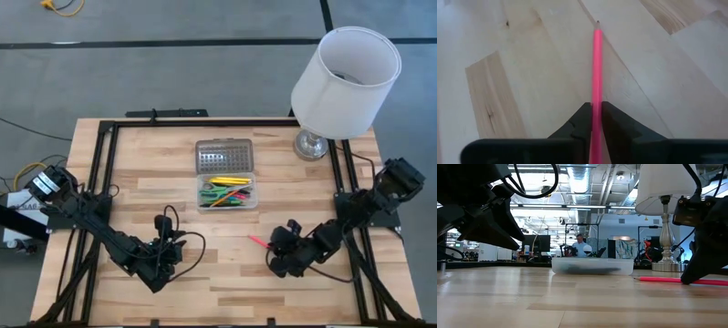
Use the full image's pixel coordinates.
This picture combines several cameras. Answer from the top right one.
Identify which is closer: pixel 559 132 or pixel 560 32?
pixel 559 132

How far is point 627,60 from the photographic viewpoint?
10.4 cm

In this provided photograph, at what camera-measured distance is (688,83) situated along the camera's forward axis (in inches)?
3.70

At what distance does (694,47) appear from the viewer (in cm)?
9.9

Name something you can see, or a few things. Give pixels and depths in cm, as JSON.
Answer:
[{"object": "stretch", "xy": [596, 97], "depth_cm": 9.6}]

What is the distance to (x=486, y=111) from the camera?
4.31 inches

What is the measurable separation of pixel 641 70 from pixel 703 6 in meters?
0.066

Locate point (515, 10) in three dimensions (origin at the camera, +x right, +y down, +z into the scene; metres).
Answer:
(-0.060, -0.065, 0.130)

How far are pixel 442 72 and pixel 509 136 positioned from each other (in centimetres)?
8.6

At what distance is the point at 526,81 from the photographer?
111mm

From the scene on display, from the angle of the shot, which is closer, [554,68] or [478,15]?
[554,68]

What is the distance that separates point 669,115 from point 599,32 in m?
0.074

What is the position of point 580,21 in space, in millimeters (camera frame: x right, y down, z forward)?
(-2, -48, 117)

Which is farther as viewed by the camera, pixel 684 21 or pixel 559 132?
pixel 684 21

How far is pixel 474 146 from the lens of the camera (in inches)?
1.38

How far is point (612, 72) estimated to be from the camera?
0.334ft

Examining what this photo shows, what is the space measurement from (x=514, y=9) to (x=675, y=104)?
0.148m

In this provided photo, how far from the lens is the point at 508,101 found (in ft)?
0.357
